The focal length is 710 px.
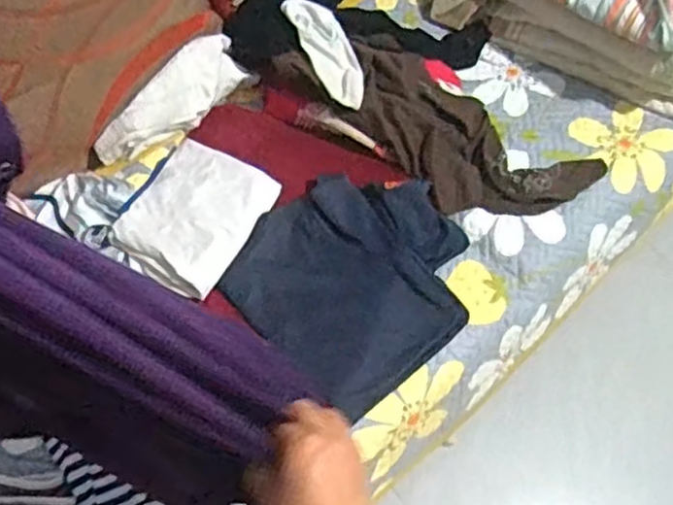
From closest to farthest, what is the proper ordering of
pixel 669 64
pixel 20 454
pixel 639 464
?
1. pixel 20 454
2. pixel 669 64
3. pixel 639 464

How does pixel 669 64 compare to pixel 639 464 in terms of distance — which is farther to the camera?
pixel 639 464

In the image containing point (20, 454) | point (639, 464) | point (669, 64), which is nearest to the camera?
point (20, 454)

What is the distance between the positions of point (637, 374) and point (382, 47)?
2.672 ft

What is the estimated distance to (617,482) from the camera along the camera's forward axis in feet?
4.38

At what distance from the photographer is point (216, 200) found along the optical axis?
106.2cm

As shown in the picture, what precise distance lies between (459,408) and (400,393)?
0.502 feet

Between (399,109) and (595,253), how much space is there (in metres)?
0.40

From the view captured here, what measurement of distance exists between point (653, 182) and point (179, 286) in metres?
0.76

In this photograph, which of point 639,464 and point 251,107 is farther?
point 639,464

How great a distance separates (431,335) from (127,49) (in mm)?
640

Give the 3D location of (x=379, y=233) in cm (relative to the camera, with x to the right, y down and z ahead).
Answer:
(6.4, -2.8, 105.6)

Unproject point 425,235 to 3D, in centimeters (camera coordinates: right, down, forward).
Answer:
(13.3, -2.5, 105.4)

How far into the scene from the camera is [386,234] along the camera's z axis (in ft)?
3.46

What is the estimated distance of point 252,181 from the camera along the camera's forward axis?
3.524 feet

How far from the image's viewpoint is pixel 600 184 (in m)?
1.13

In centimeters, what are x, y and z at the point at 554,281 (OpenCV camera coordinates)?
(33.3, 4.4, 108.2)

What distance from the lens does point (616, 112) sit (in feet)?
3.94

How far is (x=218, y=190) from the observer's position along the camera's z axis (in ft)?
3.51

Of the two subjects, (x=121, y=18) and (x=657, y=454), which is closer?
(x=121, y=18)

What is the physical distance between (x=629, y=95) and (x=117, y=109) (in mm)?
848

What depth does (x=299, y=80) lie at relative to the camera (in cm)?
110.9

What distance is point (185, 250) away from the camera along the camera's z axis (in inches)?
40.62
